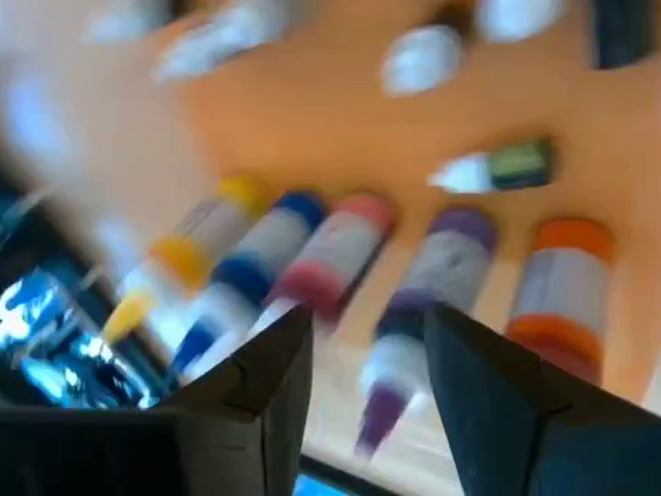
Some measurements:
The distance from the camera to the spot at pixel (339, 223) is 22.8 cm.
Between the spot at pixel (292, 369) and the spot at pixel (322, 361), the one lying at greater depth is the spot at pixel (322, 361).
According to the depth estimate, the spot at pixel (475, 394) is 8.1 cm from the camera.
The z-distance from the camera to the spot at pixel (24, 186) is 42.8 cm.
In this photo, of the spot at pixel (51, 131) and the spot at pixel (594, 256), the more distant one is the spot at pixel (51, 131).
